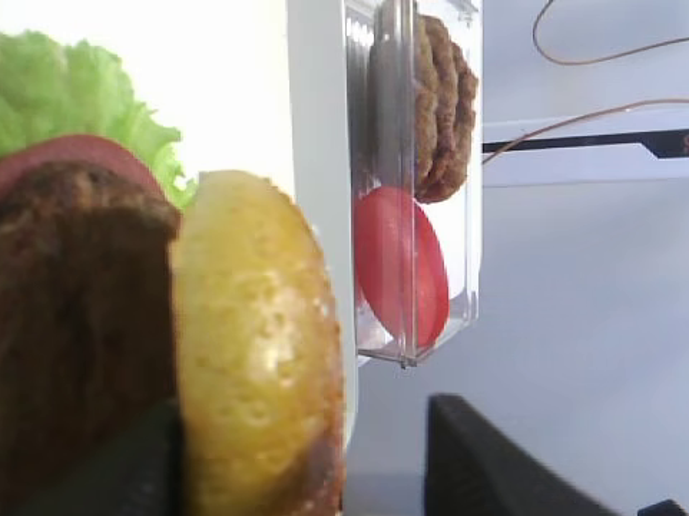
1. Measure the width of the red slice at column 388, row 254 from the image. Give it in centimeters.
Just about 4.0 cm.
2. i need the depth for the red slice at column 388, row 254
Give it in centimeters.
About 31.7 cm from the camera.
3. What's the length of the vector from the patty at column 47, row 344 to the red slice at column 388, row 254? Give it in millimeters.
It's about 209 mm.
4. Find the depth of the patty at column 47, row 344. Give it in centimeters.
I'd say 12.8 cm.
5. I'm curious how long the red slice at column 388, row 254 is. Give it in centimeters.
Best guess, 7.5 cm.
